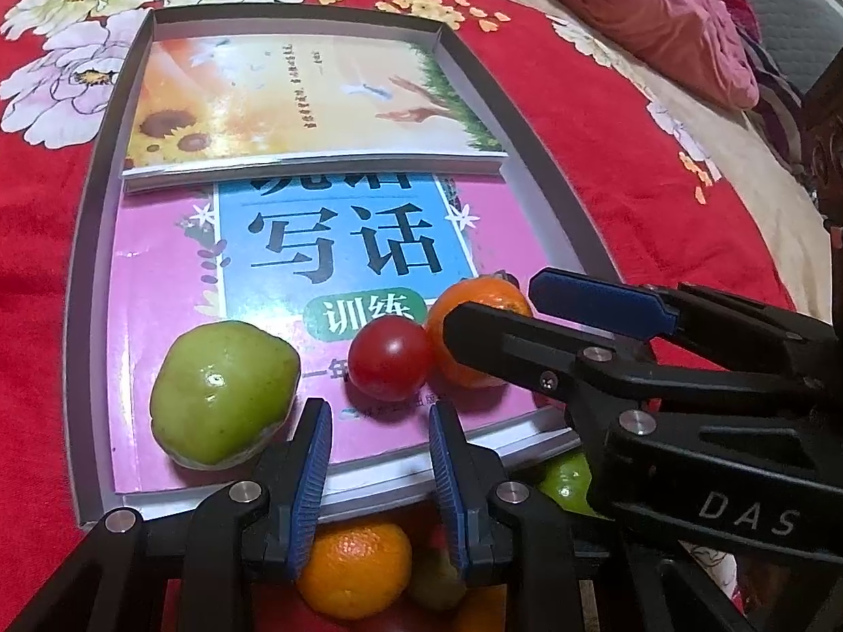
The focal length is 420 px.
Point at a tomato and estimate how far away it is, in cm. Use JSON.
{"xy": [390, 358], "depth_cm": 13.9}
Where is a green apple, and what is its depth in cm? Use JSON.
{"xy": [227, 379], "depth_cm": 10.7}
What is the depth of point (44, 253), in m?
0.140
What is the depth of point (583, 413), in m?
0.079
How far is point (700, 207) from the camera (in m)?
0.292
